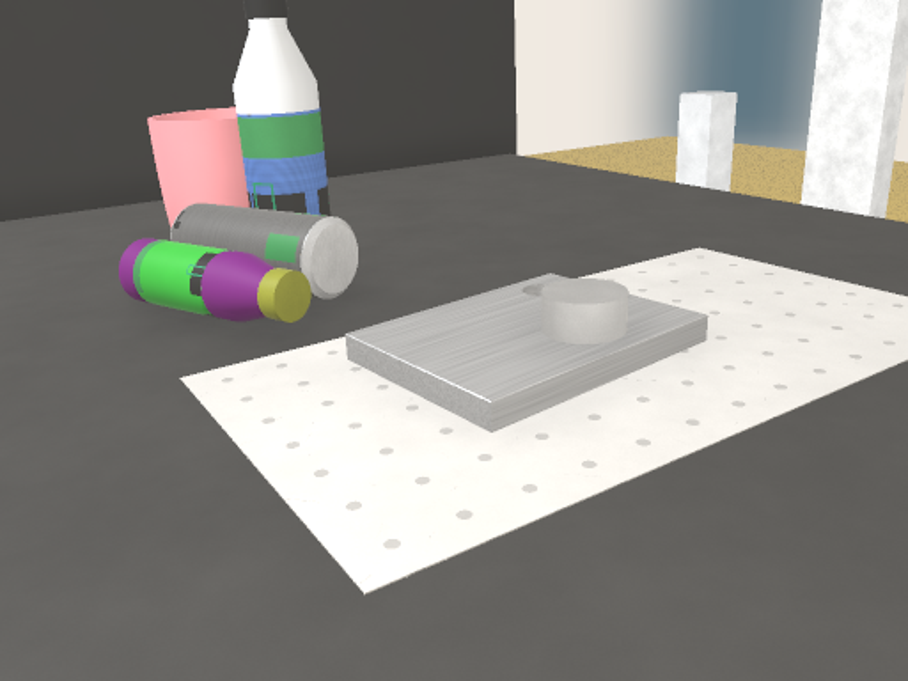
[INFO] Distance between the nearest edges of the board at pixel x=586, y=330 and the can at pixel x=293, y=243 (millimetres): 90
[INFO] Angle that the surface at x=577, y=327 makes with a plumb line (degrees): 0
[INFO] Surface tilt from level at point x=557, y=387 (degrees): 89
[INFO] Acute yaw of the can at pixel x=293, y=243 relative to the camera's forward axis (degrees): 55
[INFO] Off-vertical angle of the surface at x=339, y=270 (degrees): 0
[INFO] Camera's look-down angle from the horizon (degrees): 21
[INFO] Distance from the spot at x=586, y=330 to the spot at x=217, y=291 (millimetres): 217
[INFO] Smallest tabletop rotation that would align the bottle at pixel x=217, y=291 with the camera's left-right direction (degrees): 34
